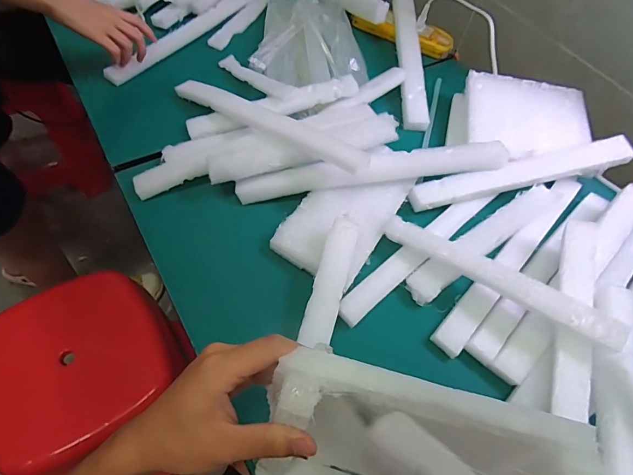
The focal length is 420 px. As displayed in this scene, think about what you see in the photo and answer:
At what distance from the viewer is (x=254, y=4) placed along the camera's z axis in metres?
0.756

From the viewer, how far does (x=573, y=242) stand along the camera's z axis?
1.585 feet

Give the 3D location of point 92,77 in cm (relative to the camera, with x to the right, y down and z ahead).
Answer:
(-34.0, -24.3, 61.5)

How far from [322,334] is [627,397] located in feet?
0.892

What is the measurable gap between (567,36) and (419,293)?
0.580 m

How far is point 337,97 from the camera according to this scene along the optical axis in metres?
0.599

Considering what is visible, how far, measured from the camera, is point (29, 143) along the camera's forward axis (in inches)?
59.67

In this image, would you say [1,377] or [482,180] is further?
[1,377]

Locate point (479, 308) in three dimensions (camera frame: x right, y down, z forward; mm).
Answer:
(176, 78, 466)

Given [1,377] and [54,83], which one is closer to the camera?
[1,377]

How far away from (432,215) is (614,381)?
0.248m

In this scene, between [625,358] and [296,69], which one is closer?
[625,358]

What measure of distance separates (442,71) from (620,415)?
568 mm

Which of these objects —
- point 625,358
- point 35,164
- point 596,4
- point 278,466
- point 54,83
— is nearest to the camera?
point 278,466

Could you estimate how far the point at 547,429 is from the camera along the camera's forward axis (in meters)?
0.238

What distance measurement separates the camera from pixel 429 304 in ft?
1.543

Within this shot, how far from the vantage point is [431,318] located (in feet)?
1.523

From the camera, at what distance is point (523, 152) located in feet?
1.898

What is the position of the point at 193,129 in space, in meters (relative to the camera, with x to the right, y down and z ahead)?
(-0.168, -0.147, 0.560)

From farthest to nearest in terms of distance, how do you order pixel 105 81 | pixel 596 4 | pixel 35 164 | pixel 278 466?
pixel 35 164
pixel 596 4
pixel 105 81
pixel 278 466

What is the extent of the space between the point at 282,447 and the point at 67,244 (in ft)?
5.427

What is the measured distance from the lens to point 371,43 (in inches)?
29.55

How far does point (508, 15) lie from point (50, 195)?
1.493 metres
